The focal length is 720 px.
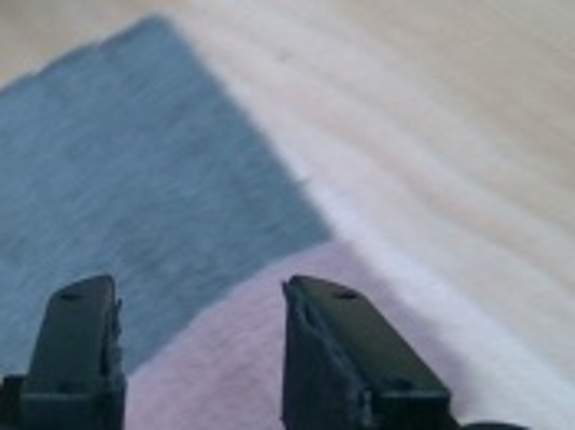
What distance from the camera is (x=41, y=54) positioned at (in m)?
0.231

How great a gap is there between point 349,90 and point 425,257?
5.9 cm

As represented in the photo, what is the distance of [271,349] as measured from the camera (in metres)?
0.182

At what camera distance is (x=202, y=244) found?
0.189 metres

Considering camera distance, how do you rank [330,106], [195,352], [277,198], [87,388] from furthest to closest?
[330,106], [277,198], [195,352], [87,388]

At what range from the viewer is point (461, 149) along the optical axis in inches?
8.58

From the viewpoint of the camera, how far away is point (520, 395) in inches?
7.15

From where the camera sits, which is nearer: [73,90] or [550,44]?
[73,90]

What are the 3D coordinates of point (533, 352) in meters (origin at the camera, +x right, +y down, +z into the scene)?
(0.059, 0.034, 0.187)

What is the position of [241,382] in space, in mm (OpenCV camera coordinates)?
(-12, 42, 177)

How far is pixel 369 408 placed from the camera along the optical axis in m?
0.075

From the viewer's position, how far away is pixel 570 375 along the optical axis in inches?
7.28

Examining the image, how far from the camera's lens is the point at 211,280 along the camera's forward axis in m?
0.186

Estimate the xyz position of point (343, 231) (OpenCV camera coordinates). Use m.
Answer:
(0.014, 0.005, 0.202)

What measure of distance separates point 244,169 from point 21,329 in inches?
2.98

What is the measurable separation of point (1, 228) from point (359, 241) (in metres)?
0.098

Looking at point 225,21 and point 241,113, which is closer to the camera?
point 241,113

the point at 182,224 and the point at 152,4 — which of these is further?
the point at 152,4

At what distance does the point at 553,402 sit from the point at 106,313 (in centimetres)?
12.7

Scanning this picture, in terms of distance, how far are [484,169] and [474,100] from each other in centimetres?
2.4

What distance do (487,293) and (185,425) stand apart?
0.084m

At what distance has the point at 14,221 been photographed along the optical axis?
0.621 feet

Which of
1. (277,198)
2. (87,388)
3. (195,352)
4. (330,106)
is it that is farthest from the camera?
(330,106)
